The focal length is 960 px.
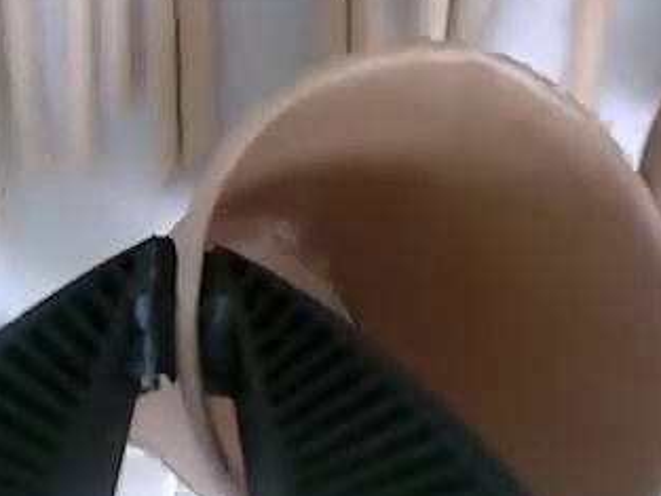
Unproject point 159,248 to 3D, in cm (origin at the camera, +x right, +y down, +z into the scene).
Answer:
(-2.3, 0.0, 12.9)

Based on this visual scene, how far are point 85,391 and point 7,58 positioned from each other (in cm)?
9.4

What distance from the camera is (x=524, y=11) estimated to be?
0.171 meters

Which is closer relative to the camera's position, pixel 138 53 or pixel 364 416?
pixel 364 416

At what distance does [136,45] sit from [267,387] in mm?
93

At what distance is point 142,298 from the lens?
12.0 cm

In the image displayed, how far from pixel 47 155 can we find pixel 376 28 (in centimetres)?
7.3

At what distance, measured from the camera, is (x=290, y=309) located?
118 millimetres

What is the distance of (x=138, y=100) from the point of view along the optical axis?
18.5cm

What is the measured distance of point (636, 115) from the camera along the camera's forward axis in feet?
0.613

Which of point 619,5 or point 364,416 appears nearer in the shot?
point 364,416

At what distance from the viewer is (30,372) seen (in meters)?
0.105

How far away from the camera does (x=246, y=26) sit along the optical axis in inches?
6.80

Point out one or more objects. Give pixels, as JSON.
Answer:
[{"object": "paper cup", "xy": [480, 258]}]

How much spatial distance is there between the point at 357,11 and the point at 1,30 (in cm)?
6.7

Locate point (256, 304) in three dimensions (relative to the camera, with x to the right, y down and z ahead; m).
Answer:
(-0.009, 0.007, 0.121)

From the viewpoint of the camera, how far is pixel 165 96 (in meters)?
0.183
